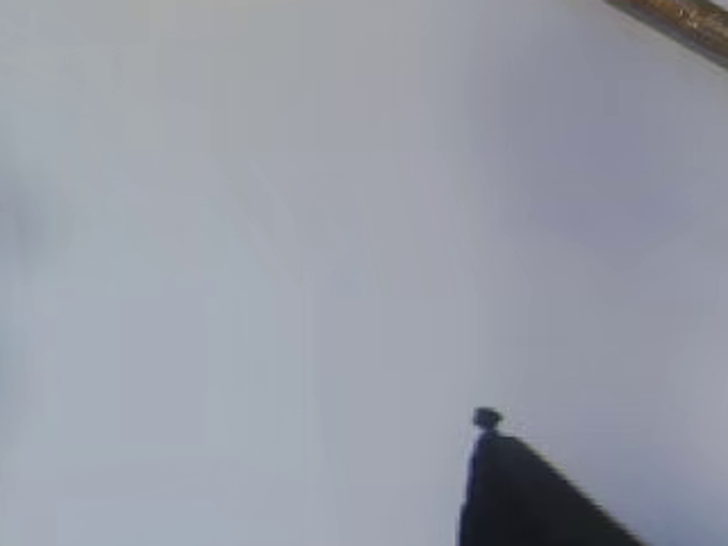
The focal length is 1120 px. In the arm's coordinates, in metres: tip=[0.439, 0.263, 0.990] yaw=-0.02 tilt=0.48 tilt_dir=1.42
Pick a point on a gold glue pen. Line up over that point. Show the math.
Gold glue pen: pixel (704, 21)
Going straight down, the gripper lands at: (165, 410)
Gap right in the image ≈ 0.170 m
Gap up in the image ≈ 0.123 m
Image right, in the arm's axes = (cos(yaw), sin(yaw)) = (cos(-0.02), sin(-0.02)) = (1.000, -0.020)
Image up, in the arm's axes = (-sin(yaw), cos(yaw)) = (0.020, 1.000)
Move = gap right · image right + gap up · image up = 0.170 · (1.000, -0.020) + 0.123 · (0.020, 1.000) = (0.172, 0.120) m
Target = tip + move = (0.439, 0.263) + (0.172, 0.120) = (0.611, 0.383) m
Length of the move = √(0.172² + 0.120²) = 0.210 m
Lined up before moving (within 0.02 m)? 0.210 ≥ 0.02, so no
